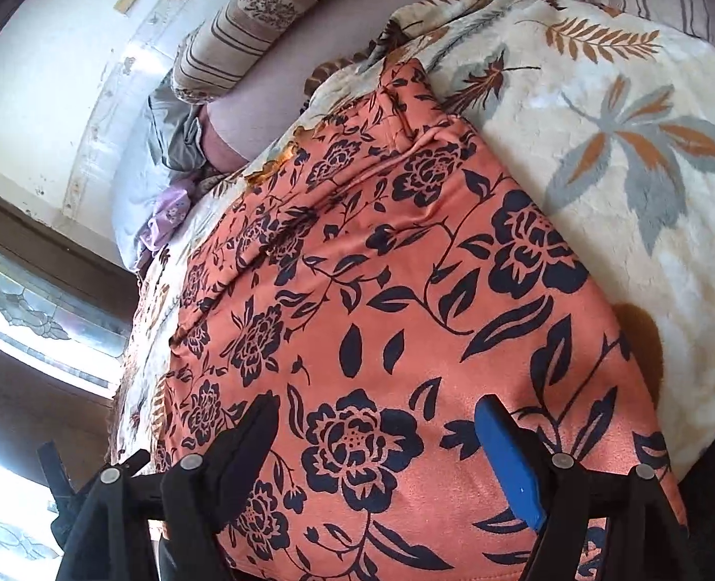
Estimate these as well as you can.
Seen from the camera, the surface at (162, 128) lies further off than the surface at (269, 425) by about 0.55m.
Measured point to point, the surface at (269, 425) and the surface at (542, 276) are 0.13m apart.
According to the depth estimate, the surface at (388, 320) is 0.18m from the camera.
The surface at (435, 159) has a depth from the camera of 0.23m.
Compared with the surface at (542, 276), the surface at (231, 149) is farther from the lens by 0.52m.
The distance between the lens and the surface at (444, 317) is 0.15m.
